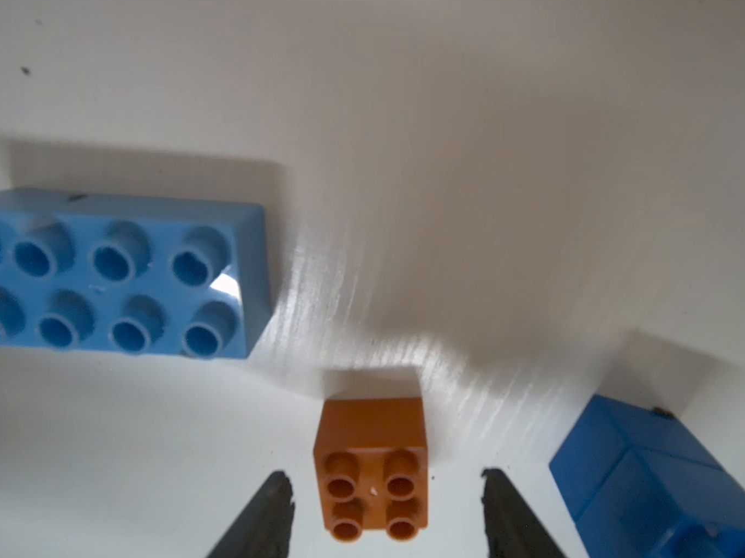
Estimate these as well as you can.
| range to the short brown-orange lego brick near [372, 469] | 0.10 m |
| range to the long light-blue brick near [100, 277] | 0.08 m |
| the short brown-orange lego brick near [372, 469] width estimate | 0.03 m |
